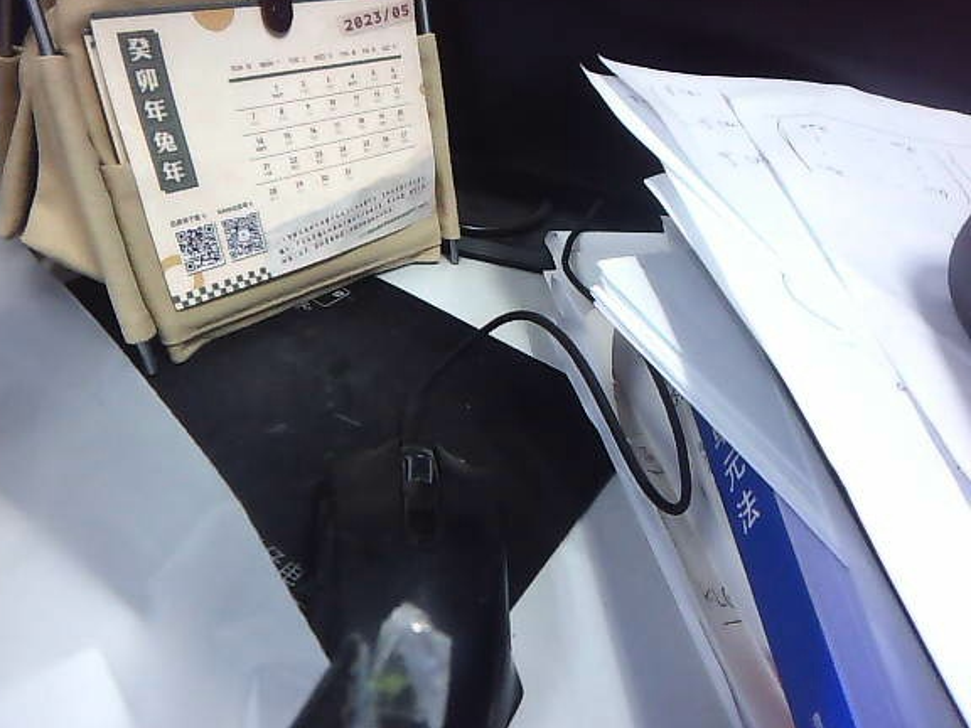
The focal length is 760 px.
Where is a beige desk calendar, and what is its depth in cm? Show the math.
Pixel: (275, 154)
Edge pixels: (246, 3), (284, 273)
Size in pixels = √((284 − 246)² + (273 − 3)²) = 273 px
Physical size ≈ 11.5 cm
Distance = focal length × physical size / size in pixels = 760 × 11.5 / 273 = 32.0 cm
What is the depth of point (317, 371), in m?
0.341
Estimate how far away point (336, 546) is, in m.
0.227
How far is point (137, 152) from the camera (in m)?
0.300
